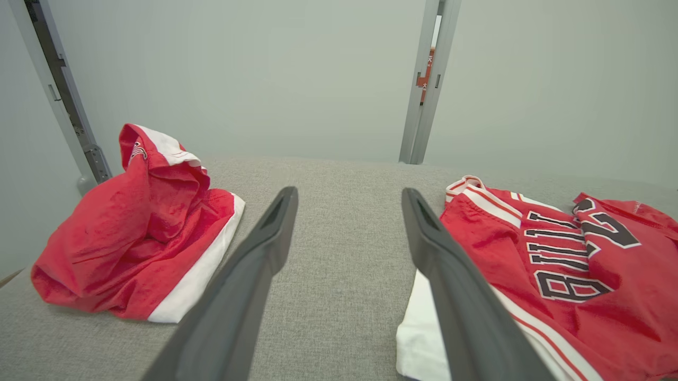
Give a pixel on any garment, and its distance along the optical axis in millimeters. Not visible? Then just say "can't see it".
(x=571, y=264), 231 millimetres
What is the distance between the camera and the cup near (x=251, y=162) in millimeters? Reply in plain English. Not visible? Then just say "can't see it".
can't see it
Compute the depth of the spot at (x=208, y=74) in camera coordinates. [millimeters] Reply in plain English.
I'd estimate 691 millimetres.
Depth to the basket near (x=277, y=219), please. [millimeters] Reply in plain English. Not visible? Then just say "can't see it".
can't see it
